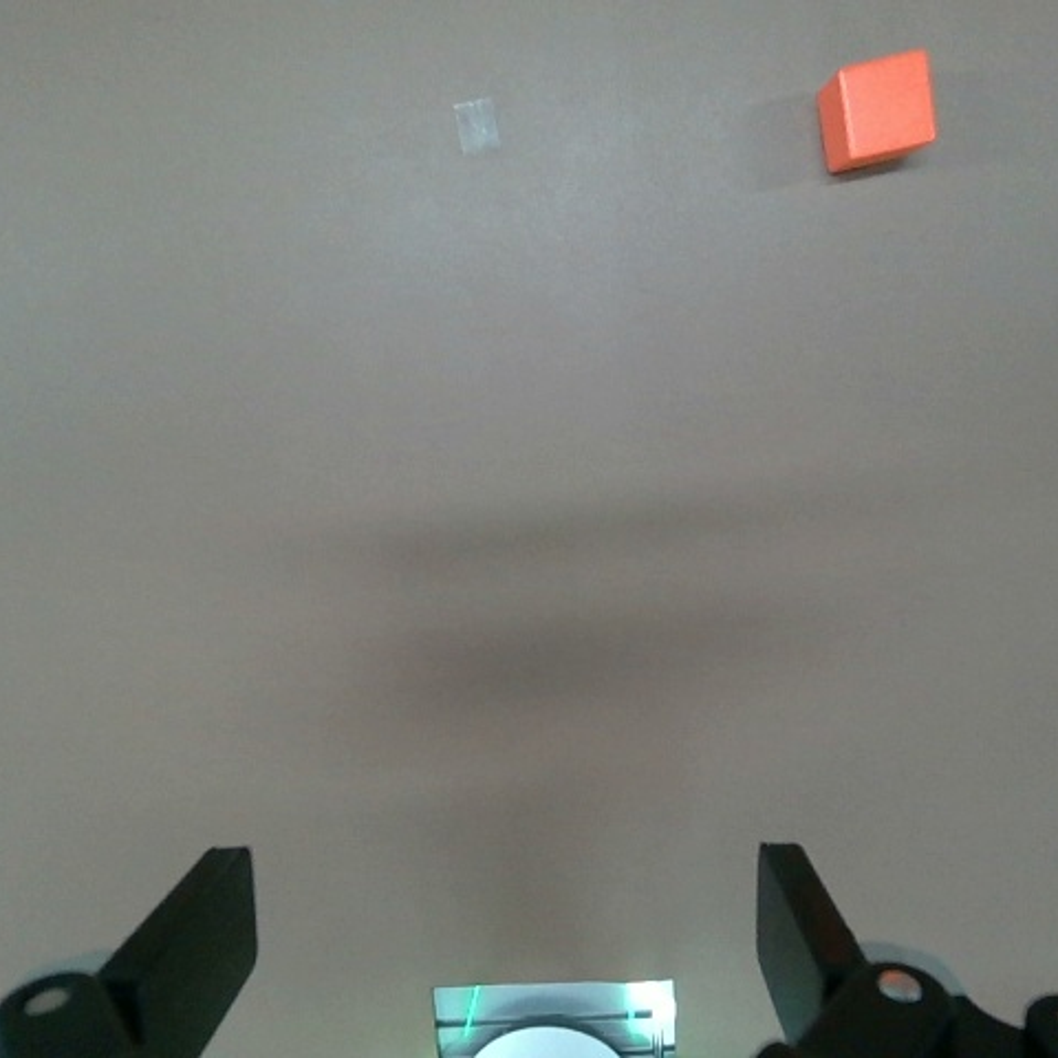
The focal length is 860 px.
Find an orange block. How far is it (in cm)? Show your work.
Position in the image: (876, 104)
Edge pixels: (865, 63), (889, 160)
Size in pixels = √((889 - 865)² + (160 - 63)²) = 100 px
Physical size ≈ 5.3 cm
Distance = focal length · physical size / size in pixels = 860 · 5.3 / 100 = 45.6 cm
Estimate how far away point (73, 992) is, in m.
0.105
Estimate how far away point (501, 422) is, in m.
0.564
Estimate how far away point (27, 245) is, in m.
0.544
